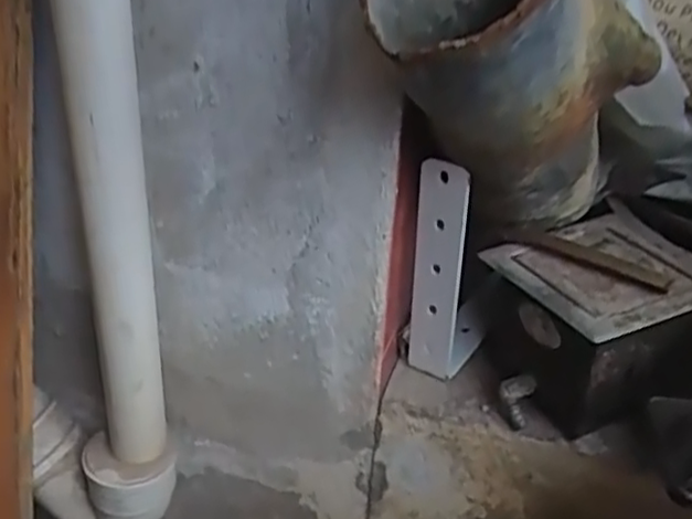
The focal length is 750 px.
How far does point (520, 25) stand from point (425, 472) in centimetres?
41.1

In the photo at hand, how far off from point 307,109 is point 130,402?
0.300 m

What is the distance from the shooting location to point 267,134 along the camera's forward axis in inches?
20.56

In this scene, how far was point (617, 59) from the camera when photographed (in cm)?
44.1

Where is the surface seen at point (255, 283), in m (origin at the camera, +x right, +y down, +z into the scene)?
(-0.071, 0.019, 0.584)

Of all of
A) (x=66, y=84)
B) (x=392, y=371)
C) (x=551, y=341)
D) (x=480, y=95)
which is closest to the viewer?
(x=480, y=95)

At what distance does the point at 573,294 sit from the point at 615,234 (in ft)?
0.342

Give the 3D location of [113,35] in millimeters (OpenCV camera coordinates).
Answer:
(-112, -108, 355)

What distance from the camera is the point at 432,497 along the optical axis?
2.114ft

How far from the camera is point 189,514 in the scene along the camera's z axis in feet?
2.502

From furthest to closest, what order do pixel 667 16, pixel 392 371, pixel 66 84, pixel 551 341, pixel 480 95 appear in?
1. pixel 392 371
2. pixel 551 341
3. pixel 667 16
4. pixel 66 84
5. pixel 480 95

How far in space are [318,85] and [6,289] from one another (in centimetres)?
26.3

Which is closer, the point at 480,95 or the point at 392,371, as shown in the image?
the point at 480,95

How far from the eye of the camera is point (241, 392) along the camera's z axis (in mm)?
648

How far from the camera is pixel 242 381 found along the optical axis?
0.640 m

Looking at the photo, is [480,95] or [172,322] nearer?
[480,95]

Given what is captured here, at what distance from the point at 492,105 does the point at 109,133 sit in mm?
273

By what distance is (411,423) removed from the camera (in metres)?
0.607

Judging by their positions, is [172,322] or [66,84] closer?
[66,84]

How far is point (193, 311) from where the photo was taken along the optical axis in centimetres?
61.8

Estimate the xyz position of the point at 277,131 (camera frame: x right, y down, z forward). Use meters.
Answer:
(-0.048, -0.089, 0.520)

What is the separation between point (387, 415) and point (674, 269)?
0.811ft

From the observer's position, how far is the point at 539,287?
55.3 centimetres
